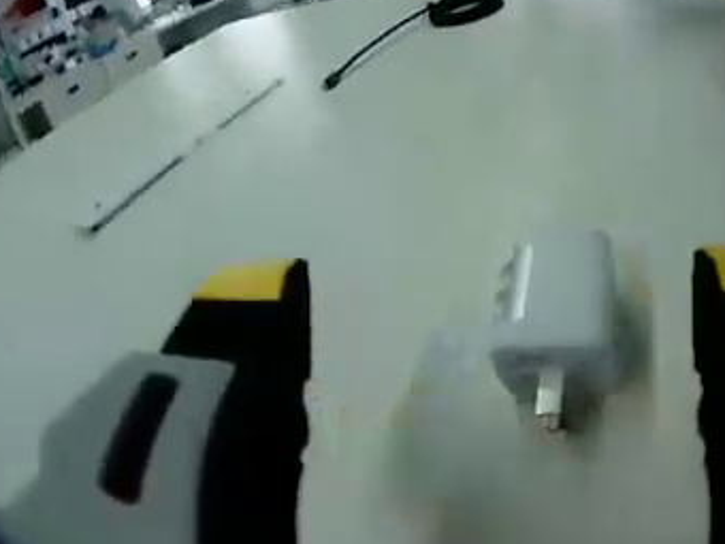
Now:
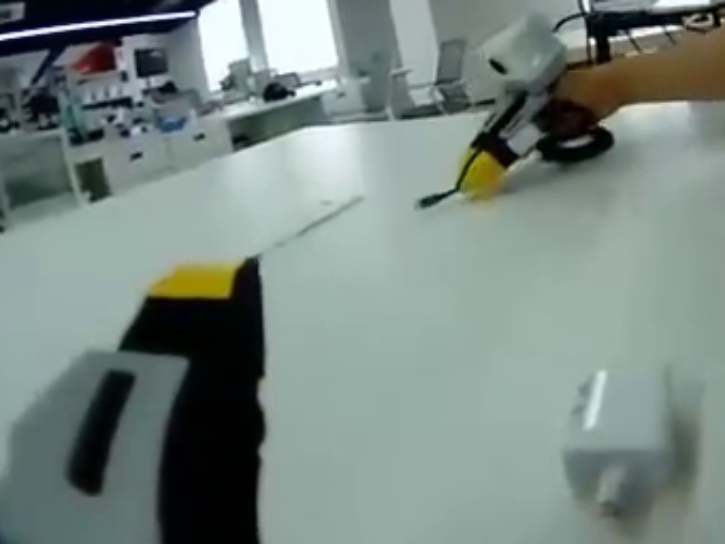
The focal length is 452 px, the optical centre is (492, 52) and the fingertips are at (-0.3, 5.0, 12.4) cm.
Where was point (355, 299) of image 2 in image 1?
[277, 185]
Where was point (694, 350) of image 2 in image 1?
[638, 228]
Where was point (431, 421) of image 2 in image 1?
[357, 312]
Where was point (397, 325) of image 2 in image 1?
[320, 207]
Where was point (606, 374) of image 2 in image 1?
[533, 247]
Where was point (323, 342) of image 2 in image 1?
[247, 236]
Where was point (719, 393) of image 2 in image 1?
[666, 270]
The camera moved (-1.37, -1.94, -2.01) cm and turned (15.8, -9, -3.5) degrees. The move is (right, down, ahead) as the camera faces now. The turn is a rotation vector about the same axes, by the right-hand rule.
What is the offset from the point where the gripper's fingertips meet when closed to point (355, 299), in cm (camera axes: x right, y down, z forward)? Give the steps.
Same point in image 1: (277, 185)
Lens distortion: too large to triangulate
Depth: about 28.2 cm
Right of the camera: about -10.0 cm
Down from the camera: about 18.0 cm
From the fingertips = (right, down, depth) - fingertips = (-10.0, 18.0, 28.2) - (-0.3, 5.0, 12.4) = (-9.7, 13.0, 15.8) cm
Would closing now pinch that exact spot? no
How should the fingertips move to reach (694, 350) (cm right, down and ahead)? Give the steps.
Same point in image 1: (638, 228)
Lens distortion: too large to triangulate
Depth: about 16.7 cm
Right of the camera: about 9.8 cm
Down from the camera: about 14.5 cm
From the fingertips = (right, down, depth) - fingertips = (9.8, 14.5, 16.7) - (-0.3, 5.0, 12.4) = (10.1, 9.5, 4.3) cm
Would closing now pinch that exact spot? no
